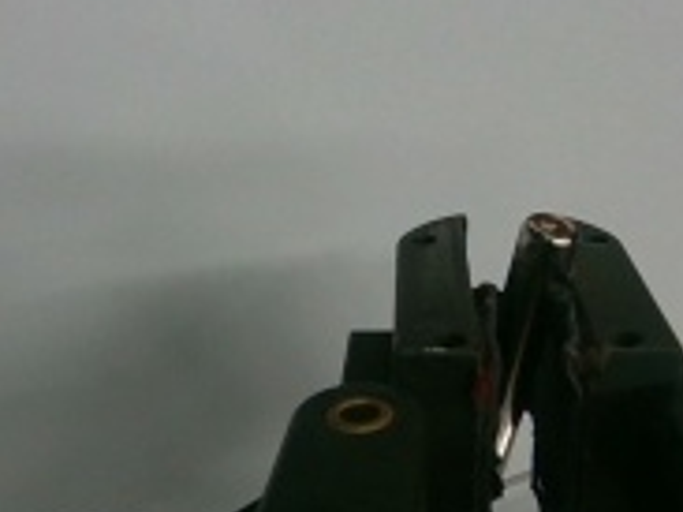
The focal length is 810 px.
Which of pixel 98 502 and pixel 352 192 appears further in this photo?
pixel 352 192

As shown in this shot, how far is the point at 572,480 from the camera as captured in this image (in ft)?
0.261

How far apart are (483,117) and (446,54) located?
0.019 m

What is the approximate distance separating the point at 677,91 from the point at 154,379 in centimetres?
16.8

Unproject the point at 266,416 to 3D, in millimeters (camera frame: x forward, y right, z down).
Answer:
(130, -11, 25)

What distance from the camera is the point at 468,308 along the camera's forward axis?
0.084 m

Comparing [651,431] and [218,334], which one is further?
[218,334]

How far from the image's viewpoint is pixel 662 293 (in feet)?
0.583

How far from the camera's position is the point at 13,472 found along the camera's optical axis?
113mm

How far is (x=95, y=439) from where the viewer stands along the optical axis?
0.119 meters

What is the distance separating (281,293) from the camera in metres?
0.142

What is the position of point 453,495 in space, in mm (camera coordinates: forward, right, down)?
(80, 11, 24)

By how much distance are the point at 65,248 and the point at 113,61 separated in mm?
40

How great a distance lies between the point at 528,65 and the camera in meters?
0.199

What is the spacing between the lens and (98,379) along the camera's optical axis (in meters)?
0.123

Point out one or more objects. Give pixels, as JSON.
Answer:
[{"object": "thin metal post", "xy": [543, 241]}]

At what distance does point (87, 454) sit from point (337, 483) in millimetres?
65
